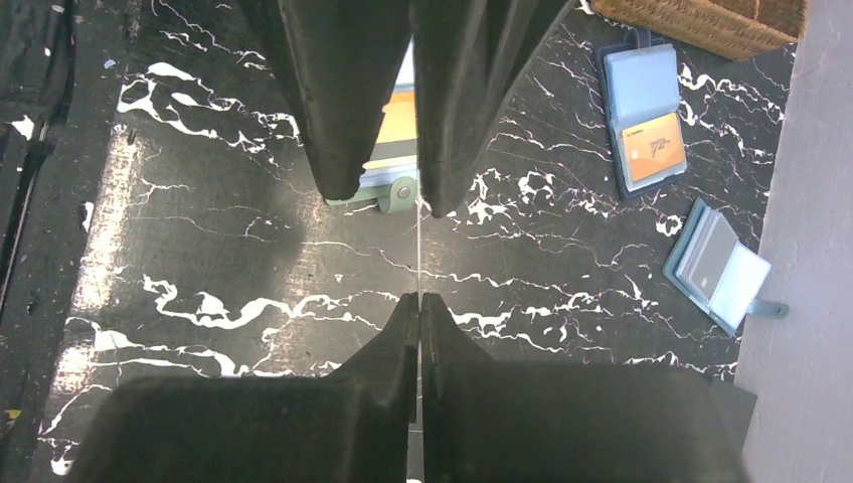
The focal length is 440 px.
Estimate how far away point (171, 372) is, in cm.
29.3
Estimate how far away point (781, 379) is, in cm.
52.5
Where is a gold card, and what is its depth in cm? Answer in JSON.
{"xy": [653, 141], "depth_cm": 45.7}
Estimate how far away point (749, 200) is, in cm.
55.2
